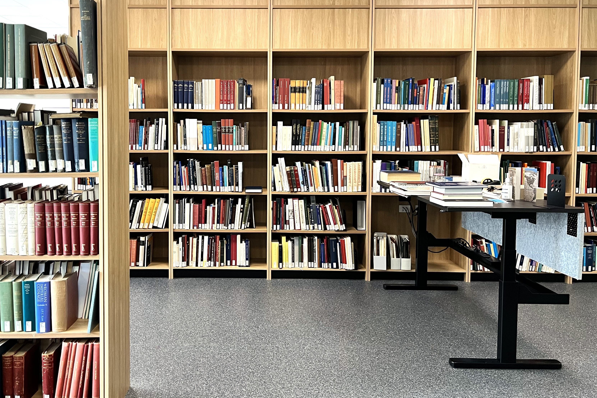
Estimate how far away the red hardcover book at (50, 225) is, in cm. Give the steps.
Edge pixels: (48, 201), (51, 255)
Physical span ≈ 23.8 cm
Span in the image = √((51 − 48)² + (255 − 201)²) = 54 px
Focal length ≈ 480 px
Distance from the camera = focal length × physical span ÷ span in the image = 480 × 23.8 ÷ 54 = 211.6 cm
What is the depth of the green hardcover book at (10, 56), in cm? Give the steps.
Edge pixels: (9, 23), (10, 88)
Physical span ≈ 27.7 cm
Span in the image = √((10 − 9)² + (88 − 23)²) = 65 px
Distance from the camera = focal length × physical span ÷ span in the image = 480 × 27.7 ÷ 65 = 204.6 cm
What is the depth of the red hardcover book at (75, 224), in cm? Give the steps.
Edge pixels: (74, 200), (75, 255)
Physical span ≈ 23.9 cm
Span in the image = √((75 − 74)² + (255 − 200)²) = 55 px
Distance from the camera = focal length × physical span ÷ span in the image = 480 × 23.9 ÷ 55 = 208.6 cm
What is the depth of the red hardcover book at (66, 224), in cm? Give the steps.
Edge pixels: (65, 200), (67, 255)
Physical span ≈ 24.1 cm
Span in the image = √((67 − 65)² + (255 − 200)²) = 55 px
Distance from the camera = focal length × physical span ÷ span in the image = 480 × 24.1 ÷ 55 = 210.3 cm
